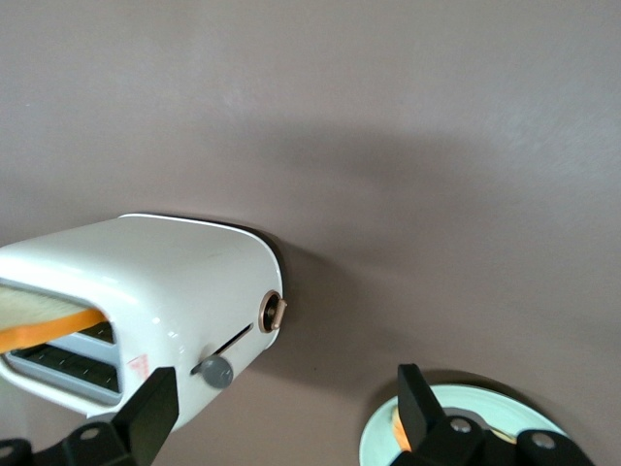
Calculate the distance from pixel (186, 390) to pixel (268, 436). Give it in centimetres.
23.1 cm.
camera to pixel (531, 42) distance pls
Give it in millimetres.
270 mm.
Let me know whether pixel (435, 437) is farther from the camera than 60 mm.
Yes.
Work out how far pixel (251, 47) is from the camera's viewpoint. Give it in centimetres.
34.9 cm.
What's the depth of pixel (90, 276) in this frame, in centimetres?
26.4 cm.
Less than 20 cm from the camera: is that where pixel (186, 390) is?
No.
